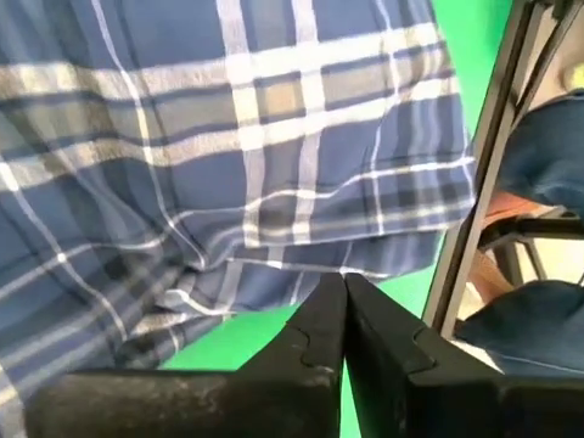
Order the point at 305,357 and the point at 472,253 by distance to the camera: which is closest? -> The point at 305,357.
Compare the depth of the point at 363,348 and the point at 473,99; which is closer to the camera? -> The point at 363,348.
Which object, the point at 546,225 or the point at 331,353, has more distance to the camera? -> The point at 546,225.
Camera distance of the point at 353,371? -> 8.9 cm.
